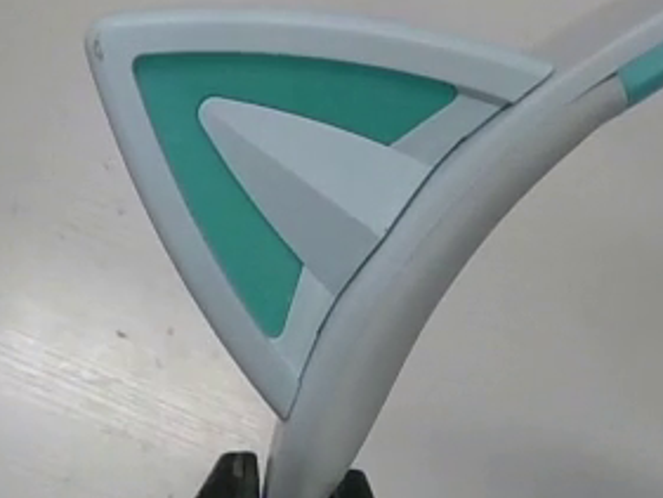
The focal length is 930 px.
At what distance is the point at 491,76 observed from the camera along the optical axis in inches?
4.32

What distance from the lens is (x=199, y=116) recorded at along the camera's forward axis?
0.375ft

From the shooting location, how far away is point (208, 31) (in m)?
0.112

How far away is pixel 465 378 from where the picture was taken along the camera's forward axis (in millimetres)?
508

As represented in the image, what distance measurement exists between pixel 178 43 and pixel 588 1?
1.682 feet

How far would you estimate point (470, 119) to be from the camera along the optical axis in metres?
0.112

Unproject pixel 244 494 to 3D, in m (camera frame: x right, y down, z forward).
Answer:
(-0.011, 0.032, 0.118)

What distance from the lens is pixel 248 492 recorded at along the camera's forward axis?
0.120 m

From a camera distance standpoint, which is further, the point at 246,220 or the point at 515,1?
the point at 515,1

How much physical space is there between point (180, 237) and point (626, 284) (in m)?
0.456

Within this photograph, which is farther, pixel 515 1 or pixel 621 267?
pixel 515 1

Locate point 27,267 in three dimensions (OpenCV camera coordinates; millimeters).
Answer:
(-164, 11, 502)

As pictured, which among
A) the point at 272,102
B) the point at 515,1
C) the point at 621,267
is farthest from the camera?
the point at 515,1

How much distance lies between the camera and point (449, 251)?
0.371ft

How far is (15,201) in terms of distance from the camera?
511 mm

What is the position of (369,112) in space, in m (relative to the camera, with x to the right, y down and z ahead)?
(0.004, -0.016, 0.112)

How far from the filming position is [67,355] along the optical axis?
1.611 ft

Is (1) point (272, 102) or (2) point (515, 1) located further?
(2) point (515, 1)

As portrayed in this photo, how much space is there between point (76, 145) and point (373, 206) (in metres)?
0.438

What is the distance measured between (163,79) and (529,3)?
1.632 feet

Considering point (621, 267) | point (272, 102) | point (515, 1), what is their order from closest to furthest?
point (272, 102) → point (621, 267) → point (515, 1)

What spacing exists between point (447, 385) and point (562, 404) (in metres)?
0.066
